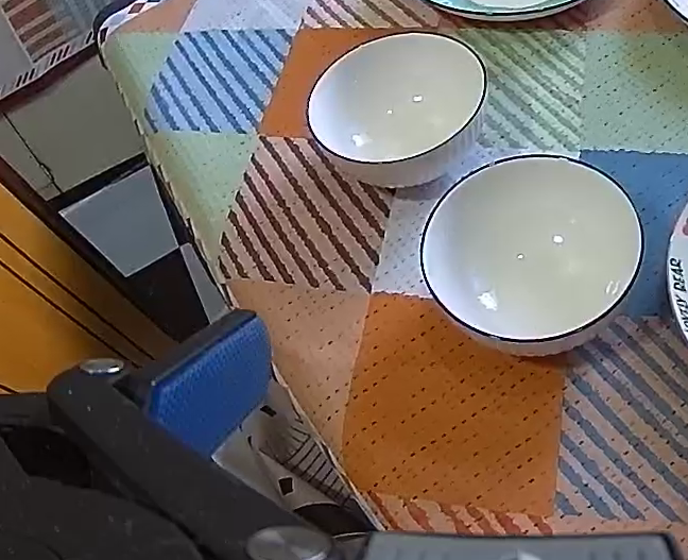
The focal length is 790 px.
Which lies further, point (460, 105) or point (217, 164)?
point (217, 164)

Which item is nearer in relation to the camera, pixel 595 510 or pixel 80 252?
pixel 595 510

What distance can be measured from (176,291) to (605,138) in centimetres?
118.2

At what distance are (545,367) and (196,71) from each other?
401 millimetres

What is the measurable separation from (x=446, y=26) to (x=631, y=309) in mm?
296

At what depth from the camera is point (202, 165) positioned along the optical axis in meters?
0.60

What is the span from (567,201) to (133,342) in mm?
475

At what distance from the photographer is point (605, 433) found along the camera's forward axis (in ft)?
1.32

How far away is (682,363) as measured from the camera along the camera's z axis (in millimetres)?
408

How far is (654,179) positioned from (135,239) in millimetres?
1357

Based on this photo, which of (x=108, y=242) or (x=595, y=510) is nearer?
(x=595, y=510)

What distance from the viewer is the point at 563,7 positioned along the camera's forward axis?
551mm

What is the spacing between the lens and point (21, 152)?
1.59m

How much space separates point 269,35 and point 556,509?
1.519 ft

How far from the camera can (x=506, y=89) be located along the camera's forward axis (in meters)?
0.56

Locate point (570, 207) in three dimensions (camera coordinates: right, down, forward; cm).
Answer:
(12.7, -4.0, 43.1)

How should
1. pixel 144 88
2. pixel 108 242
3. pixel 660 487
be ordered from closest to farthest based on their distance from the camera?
pixel 660 487
pixel 144 88
pixel 108 242

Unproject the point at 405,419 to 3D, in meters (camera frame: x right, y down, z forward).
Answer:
(0.032, 0.078, 0.443)

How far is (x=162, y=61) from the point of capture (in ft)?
2.25

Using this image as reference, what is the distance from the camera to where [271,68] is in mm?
639

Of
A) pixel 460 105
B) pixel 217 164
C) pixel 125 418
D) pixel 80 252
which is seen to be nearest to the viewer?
pixel 125 418

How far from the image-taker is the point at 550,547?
65mm

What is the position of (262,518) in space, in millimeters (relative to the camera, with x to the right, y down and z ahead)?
(-8, 23, 74)
